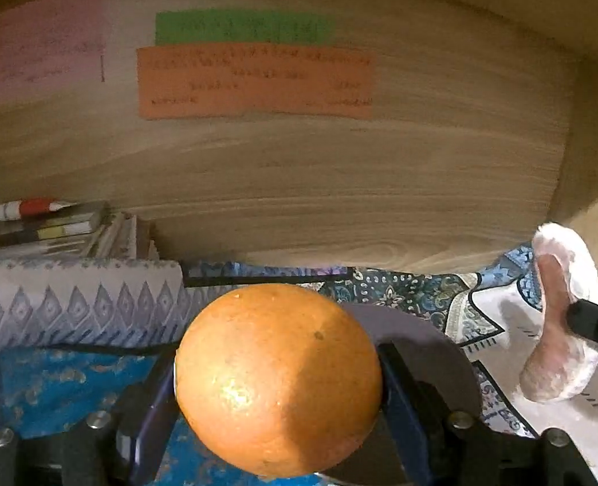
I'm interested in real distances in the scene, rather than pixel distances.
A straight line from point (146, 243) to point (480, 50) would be 37 cm long.
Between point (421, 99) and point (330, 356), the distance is 30 cm.
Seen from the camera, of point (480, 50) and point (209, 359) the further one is point (480, 50).
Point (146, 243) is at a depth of 27 cm.
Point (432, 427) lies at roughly 7 cm from the camera.
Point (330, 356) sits 9 cm from the camera.
